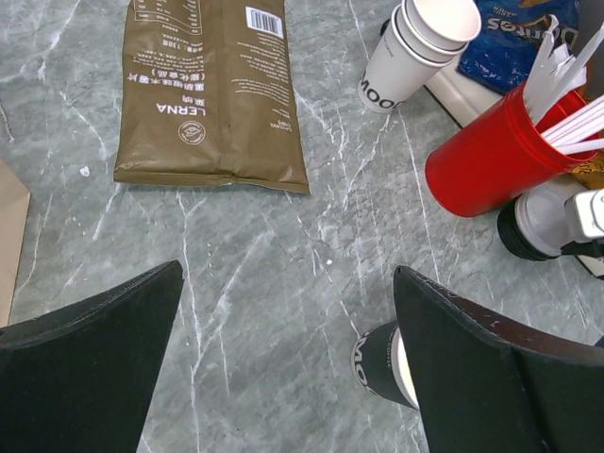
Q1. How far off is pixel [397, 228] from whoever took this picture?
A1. About 44.7 cm

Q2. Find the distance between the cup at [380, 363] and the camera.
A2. About 30.2 cm

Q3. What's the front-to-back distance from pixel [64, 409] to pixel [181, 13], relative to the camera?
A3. About 33.6 cm

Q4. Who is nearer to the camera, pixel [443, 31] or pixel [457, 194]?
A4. Pixel [443, 31]

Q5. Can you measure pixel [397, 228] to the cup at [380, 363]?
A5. About 19.0 cm

